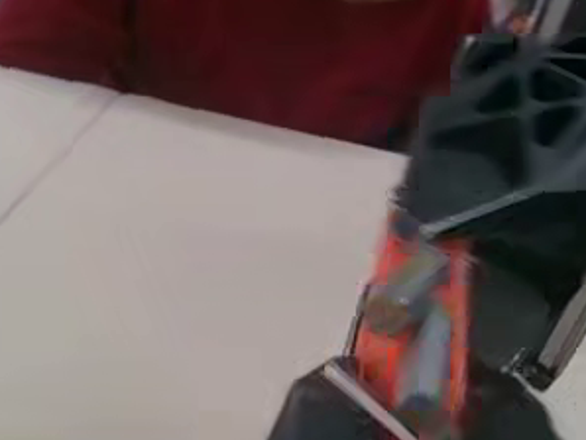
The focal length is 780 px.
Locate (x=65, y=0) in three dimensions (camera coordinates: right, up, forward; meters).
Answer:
(-0.207, 0.198, 0.743)

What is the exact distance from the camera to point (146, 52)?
2.512ft

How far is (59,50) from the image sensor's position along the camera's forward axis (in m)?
0.763

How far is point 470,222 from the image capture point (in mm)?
99

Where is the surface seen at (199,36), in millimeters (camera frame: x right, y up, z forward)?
(-87, 169, 755)

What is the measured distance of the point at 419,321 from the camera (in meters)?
0.082

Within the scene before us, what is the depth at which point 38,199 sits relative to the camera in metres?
0.500

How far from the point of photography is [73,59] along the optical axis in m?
0.767

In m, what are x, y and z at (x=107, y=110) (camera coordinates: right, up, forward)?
(-0.169, 0.097, 0.730)

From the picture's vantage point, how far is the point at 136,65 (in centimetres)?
77.4

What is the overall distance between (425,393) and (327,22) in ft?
2.346

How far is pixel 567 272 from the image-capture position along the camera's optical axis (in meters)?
0.146

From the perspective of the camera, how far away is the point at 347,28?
0.763 metres
